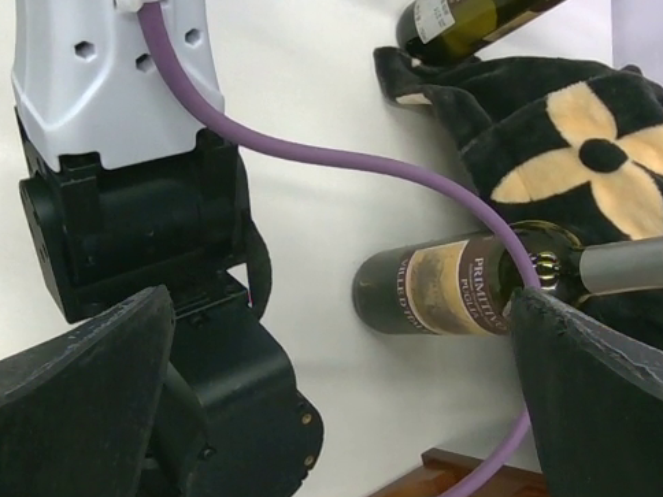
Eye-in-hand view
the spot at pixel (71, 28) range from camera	17 cm
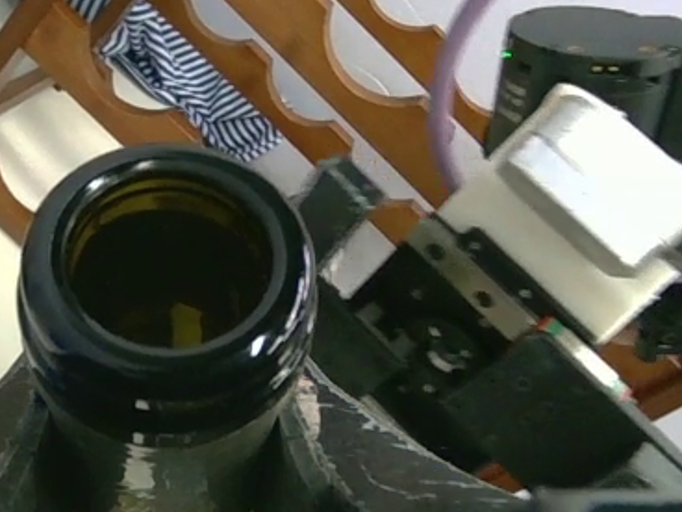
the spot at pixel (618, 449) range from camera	25 cm
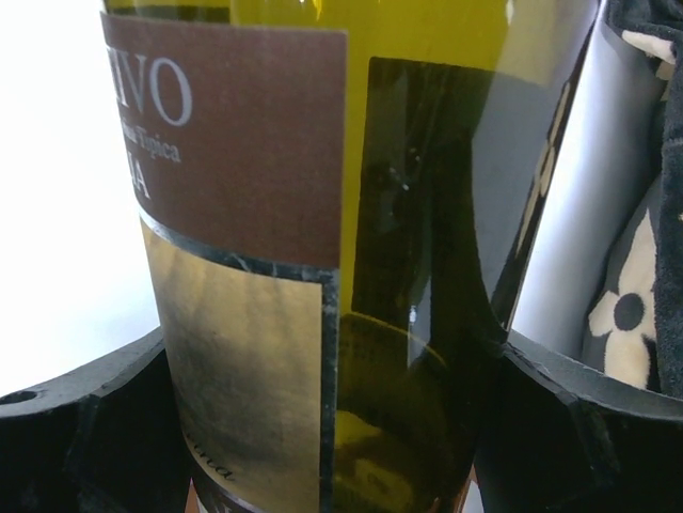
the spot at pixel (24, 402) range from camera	7 cm
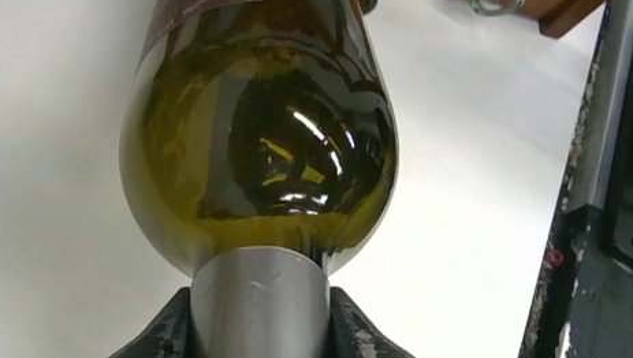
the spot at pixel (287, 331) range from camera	10 cm
